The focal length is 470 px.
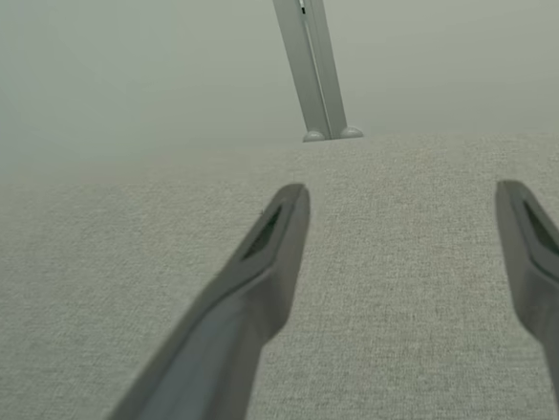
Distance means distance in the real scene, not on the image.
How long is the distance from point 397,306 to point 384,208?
0.09m

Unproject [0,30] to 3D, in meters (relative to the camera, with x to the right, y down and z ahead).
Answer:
(-0.467, -0.307, 0.881)

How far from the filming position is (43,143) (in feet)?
3.31

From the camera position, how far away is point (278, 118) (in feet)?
2.67

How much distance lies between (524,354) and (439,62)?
55.5cm

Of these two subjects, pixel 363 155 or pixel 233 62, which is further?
pixel 233 62

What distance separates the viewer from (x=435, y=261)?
275 millimetres

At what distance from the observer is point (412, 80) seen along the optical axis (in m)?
0.70

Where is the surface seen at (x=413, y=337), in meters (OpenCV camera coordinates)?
(0.069, 0.065, 0.241)

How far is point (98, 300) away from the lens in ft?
1.11

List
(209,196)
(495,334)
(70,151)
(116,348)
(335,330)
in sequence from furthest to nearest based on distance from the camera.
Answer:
1. (70,151)
2. (209,196)
3. (116,348)
4. (335,330)
5. (495,334)

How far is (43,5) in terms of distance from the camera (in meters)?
0.83

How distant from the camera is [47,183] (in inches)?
21.74

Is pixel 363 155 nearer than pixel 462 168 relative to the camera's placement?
No

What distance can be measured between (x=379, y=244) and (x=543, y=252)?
8.91 inches

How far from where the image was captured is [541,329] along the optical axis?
76 millimetres

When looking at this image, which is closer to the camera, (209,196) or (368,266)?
(368,266)

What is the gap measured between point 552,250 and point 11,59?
1012mm

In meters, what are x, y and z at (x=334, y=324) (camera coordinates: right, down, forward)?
(0.031, 0.062, 0.263)

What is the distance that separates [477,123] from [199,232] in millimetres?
516

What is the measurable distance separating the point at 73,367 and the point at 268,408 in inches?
4.79

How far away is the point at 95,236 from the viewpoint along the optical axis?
16.12 inches

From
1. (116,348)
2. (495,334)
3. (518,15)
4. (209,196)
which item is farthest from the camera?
(518,15)
